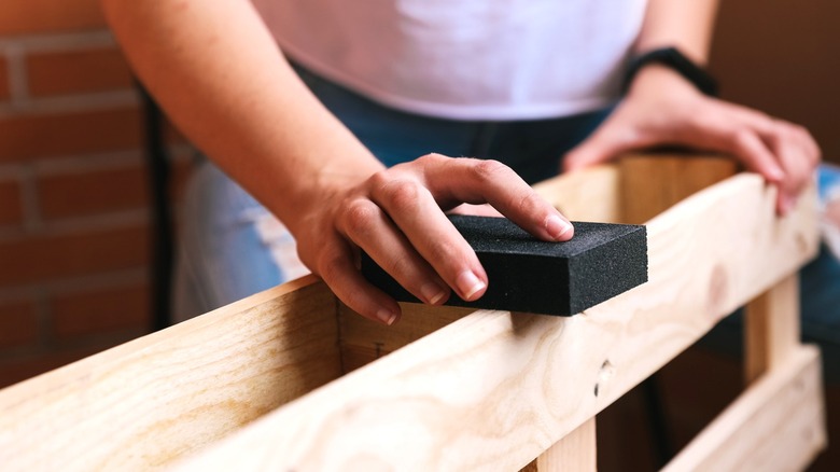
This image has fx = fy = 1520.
Query: how far the black sanding sponge @ (543,265) from the black wristwatch @ (673,64)
Report lengths in centimetres. Answer in a sentence.
Result: In the real scene, the black sanding sponge @ (543,265) and the black wristwatch @ (673,64) are separated by 36.5 cm, point to point.
Query: Given the black sanding sponge and the black wristwatch, return the one farther from the camera. Answer in a sentence.
Result: Checking the black sanding sponge against the black wristwatch, the farther from the camera turns out to be the black wristwatch.
Query: Guess the length of the black sanding sponge. Report lengths in centimetres. Answer in a sentence.
Result: The real-world length of the black sanding sponge comes to approximately 11.5 cm.
